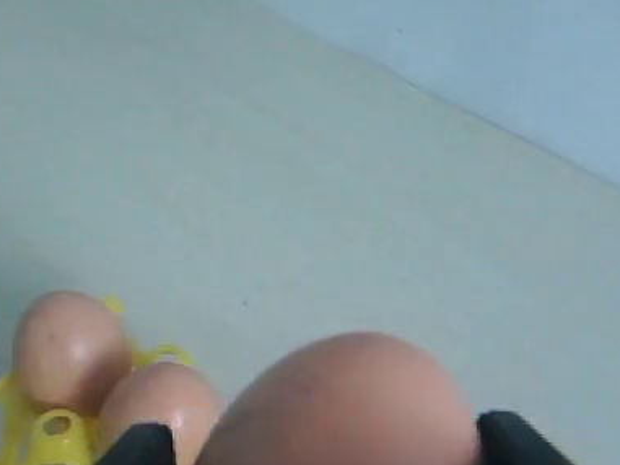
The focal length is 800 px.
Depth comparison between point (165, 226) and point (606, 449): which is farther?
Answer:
point (165, 226)
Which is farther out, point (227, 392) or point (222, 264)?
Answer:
point (222, 264)
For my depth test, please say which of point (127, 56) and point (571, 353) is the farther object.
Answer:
point (127, 56)
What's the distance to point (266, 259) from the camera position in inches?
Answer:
16.5
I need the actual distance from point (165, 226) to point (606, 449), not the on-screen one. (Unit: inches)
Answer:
9.7
